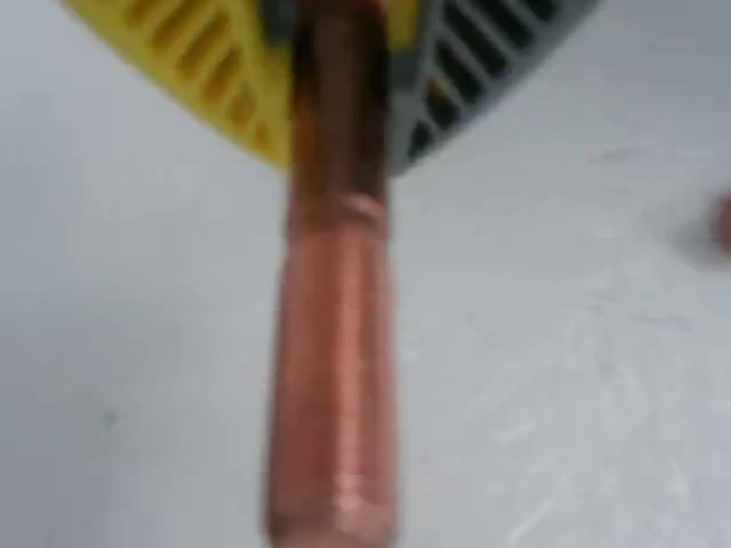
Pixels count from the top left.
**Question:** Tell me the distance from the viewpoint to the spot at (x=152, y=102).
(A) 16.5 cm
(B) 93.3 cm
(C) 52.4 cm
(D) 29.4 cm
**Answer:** (A)

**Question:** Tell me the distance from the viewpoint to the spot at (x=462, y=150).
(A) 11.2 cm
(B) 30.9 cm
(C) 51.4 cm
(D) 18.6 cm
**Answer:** (D)

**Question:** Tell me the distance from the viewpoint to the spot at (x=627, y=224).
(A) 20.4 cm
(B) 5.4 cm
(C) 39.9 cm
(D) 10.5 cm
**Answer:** (A)

